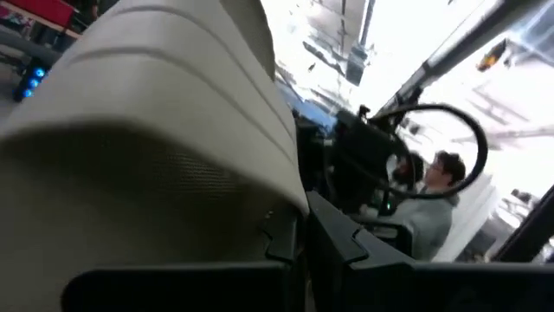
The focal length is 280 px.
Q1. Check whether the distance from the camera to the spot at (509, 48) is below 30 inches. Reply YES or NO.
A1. NO

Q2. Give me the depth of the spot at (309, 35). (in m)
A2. 4.119 meters

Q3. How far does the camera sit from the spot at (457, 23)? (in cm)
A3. 171.1 centimeters

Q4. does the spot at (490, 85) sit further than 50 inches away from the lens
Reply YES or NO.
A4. YES

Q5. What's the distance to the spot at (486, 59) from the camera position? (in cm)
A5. 263.2 centimeters

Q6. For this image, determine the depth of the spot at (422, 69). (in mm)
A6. 2365 millimeters

